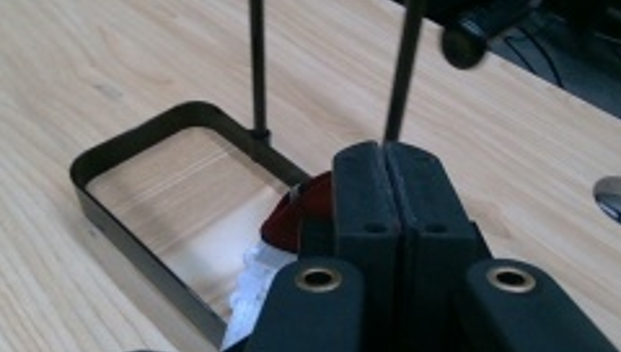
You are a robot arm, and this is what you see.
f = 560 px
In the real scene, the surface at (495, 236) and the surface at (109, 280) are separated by 222 mm, point to point.
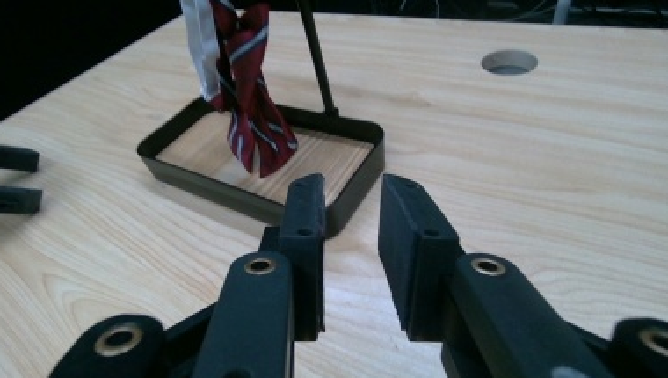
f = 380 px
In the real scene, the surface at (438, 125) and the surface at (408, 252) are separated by 260 mm, point to point.
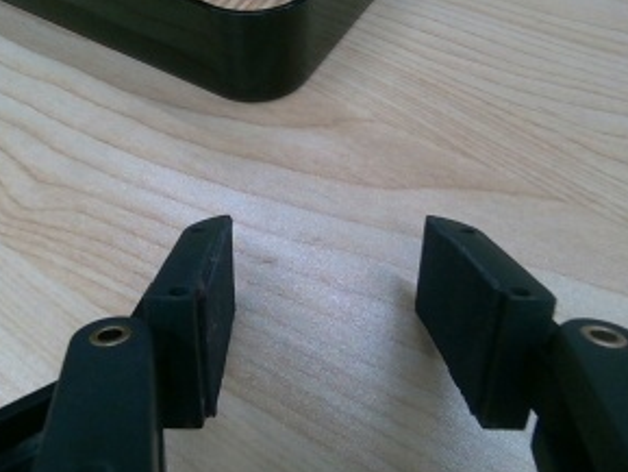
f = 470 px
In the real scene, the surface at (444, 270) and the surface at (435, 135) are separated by 63 mm, point to point.
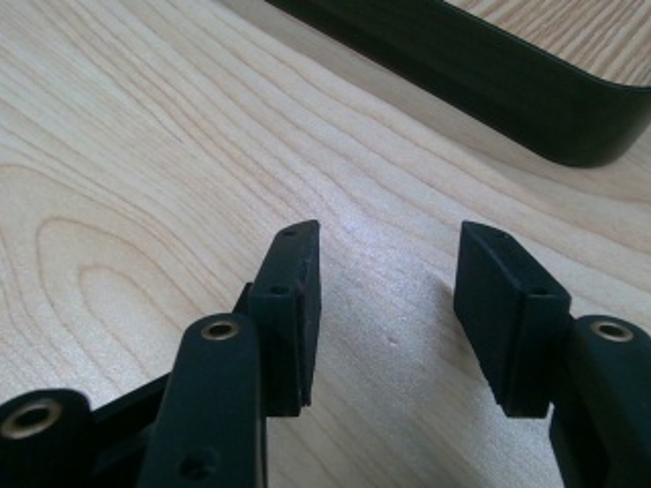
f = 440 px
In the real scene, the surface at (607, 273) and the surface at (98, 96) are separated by 166 mm, point to point.
